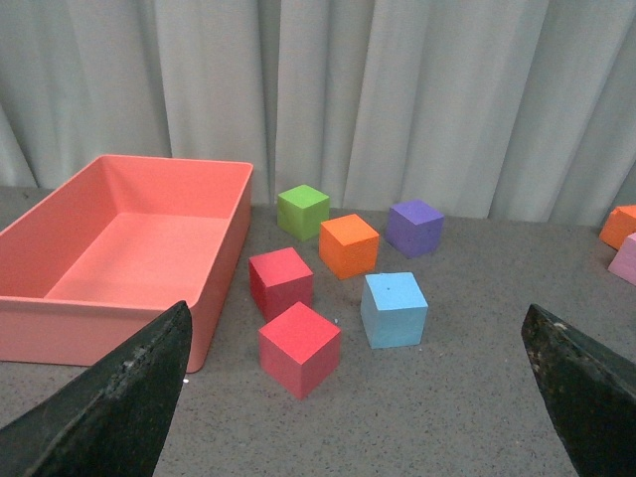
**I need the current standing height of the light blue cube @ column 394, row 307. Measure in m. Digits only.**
0.061

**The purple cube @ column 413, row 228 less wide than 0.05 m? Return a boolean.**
false

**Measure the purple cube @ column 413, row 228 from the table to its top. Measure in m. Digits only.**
0.062

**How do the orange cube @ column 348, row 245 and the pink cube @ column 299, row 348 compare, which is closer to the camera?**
pink cube

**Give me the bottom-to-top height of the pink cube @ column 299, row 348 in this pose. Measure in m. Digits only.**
0.057

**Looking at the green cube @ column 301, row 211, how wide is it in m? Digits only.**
0.082

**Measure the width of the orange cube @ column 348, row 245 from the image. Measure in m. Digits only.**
0.089

